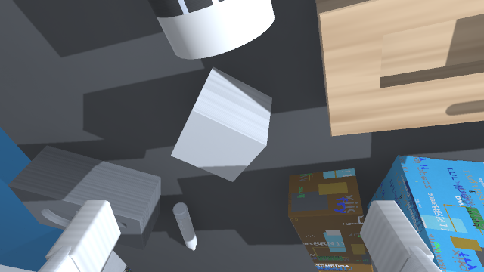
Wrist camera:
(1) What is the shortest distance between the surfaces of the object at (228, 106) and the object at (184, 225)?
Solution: 12.0 cm.
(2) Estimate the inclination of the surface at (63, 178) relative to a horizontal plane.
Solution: 90°.
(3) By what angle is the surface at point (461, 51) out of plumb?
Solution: 90°.
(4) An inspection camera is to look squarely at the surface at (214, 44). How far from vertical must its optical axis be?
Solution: 9°.
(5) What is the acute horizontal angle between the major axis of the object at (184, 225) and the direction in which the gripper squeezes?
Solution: 90°.
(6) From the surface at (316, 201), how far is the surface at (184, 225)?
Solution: 15.3 cm.
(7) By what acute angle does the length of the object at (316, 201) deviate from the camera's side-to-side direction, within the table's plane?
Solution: 67°.
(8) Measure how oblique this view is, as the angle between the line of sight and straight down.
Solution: 46°.
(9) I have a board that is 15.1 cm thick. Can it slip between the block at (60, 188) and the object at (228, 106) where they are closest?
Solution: No.
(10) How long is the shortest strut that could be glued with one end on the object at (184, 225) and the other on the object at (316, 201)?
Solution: 11.2 cm.
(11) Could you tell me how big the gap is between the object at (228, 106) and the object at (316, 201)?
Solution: 5.2 cm.
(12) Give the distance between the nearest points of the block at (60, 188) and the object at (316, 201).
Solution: 11.6 cm.
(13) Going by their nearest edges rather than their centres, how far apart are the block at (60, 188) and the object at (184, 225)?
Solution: 1.6 cm.
